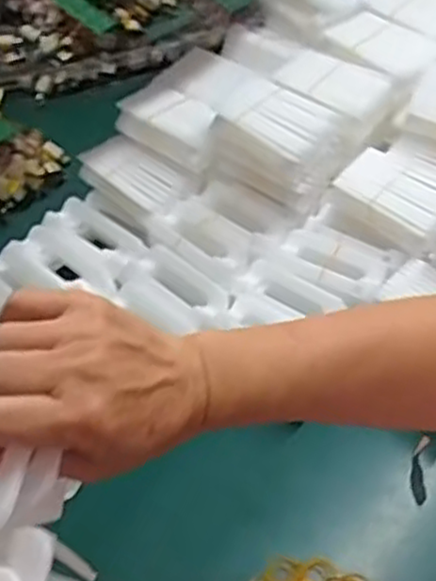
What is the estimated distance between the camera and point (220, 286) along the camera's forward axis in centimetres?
76.3

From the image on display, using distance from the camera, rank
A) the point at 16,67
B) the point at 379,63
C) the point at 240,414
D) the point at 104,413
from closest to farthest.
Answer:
the point at 104,413, the point at 240,414, the point at 379,63, the point at 16,67

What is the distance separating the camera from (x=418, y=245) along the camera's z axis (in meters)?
0.731

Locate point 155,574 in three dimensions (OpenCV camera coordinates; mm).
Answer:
(-54, 249, 633)

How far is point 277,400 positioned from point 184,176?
1.678 ft

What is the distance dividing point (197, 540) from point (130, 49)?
0.806 meters

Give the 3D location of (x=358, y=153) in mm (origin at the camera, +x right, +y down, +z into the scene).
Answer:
(155, -150, 805)

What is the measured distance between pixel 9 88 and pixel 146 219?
1.480 ft

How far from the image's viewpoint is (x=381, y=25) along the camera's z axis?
0.855 meters

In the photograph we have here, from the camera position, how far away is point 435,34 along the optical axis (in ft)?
2.760

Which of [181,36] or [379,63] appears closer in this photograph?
[379,63]

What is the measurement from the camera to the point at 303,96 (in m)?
0.784

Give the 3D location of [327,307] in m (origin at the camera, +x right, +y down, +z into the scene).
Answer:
(0.111, 0.017, 0.735)

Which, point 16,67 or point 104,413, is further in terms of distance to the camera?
point 16,67

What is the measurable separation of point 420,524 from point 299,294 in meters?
0.255

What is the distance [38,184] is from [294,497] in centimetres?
55.3

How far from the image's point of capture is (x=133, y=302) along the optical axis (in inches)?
30.19

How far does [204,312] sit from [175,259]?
0.261 ft

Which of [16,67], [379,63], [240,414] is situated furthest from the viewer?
[16,67]

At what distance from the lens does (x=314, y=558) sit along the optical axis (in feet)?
2.066

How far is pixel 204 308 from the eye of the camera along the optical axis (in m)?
0.747

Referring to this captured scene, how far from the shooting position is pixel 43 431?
1.014ft

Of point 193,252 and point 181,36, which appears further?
point 181,36
